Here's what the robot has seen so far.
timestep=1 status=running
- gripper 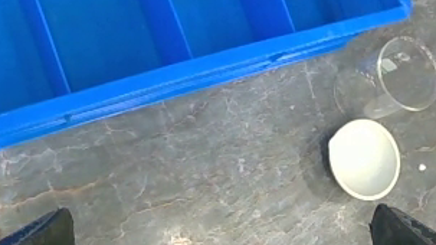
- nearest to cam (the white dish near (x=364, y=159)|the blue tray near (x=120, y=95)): The blue tray.
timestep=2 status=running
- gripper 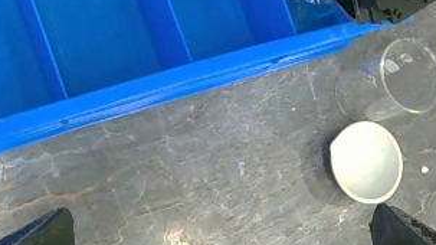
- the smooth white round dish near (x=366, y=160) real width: 6.6 cm.
